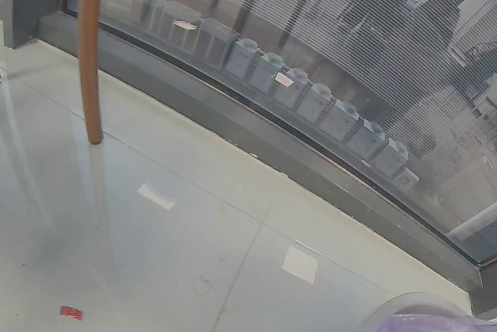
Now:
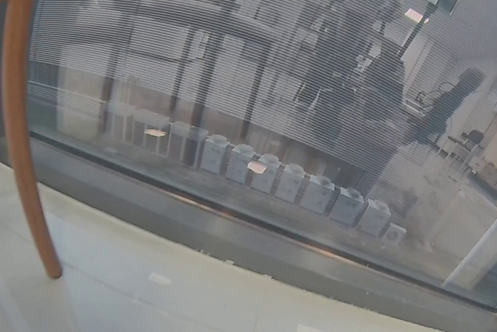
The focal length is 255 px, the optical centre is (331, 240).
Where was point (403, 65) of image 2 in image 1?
[459, 13]
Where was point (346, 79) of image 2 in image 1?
[396, 12]
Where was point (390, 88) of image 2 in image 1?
[438, 33]
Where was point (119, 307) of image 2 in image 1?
[152, 175]
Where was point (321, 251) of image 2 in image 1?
[336, 165]
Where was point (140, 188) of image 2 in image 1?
[182, 75]
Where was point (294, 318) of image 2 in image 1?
[301, 215]
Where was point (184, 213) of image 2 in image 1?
[221, 104]
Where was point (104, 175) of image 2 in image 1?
[148, 59]
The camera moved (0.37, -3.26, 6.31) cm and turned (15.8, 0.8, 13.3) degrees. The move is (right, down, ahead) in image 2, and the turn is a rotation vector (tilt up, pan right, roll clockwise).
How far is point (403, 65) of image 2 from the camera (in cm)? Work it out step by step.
In image 1: (459, 13)
Lens distortion: too large to triangulate
Estimated depth ≈ 36.3 cm
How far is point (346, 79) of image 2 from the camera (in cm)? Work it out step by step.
In image 1: (396, 12)
Lens distortion: too large to triangulate
Estimated depth ≈ 37.7 cm
